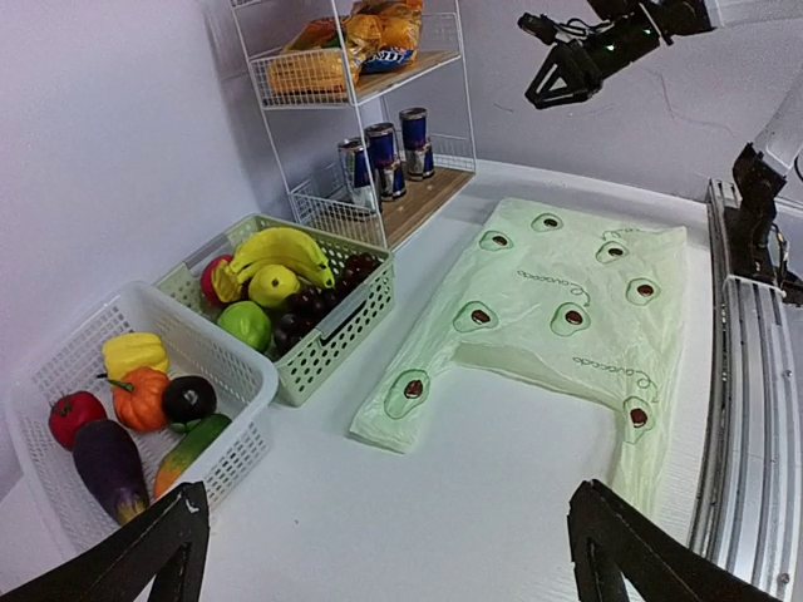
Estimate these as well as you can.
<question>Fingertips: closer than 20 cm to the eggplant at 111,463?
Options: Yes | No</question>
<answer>No</answer>
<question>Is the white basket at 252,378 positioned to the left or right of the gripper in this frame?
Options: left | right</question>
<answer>left</answer>
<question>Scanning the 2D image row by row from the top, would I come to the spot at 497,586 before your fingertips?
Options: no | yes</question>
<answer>no</answer>
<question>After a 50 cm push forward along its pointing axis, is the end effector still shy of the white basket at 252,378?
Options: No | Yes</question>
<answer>No</answer>
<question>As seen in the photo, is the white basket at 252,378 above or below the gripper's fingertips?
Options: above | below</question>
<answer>above</answer>
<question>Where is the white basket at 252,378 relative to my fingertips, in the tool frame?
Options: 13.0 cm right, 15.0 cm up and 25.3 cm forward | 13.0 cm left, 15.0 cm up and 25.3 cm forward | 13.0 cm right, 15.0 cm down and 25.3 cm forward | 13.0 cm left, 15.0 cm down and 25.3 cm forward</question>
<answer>13.0 cm left, 15.0 cm down and 25.3 cm forward</answer>
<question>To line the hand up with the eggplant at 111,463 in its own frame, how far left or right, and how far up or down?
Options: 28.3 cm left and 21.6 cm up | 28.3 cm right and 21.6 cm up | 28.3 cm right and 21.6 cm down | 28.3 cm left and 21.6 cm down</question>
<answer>28.3 cm left and 21.6 cm down</answer>
